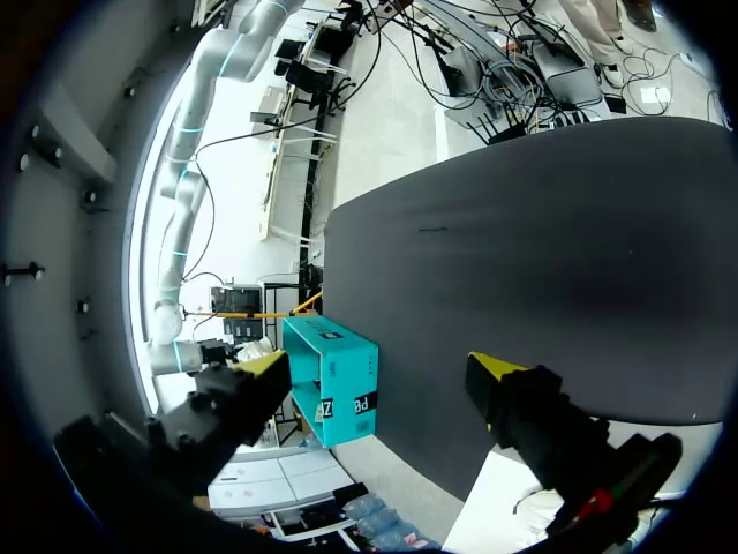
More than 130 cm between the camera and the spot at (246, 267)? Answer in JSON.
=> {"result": true}
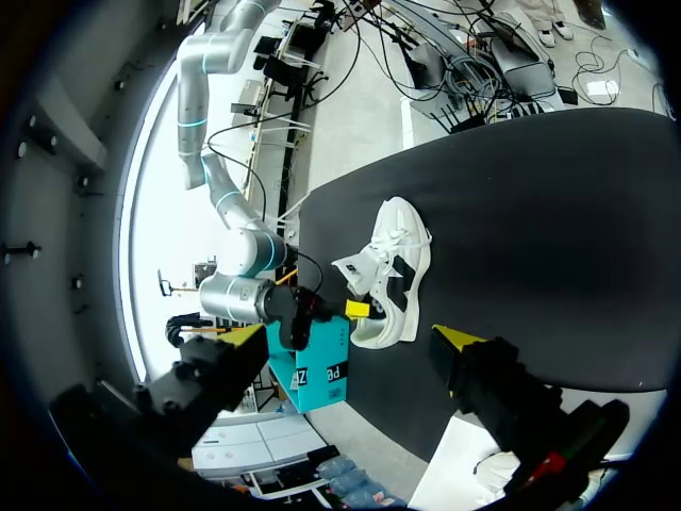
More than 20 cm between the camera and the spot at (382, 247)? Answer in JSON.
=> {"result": true}
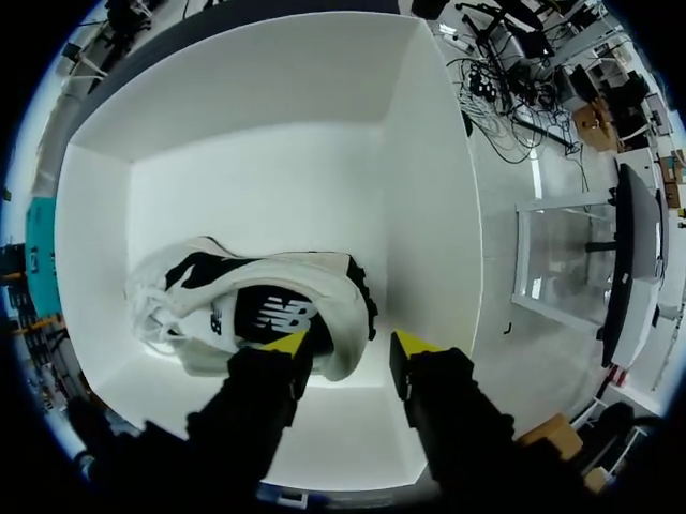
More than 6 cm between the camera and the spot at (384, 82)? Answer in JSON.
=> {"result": true}
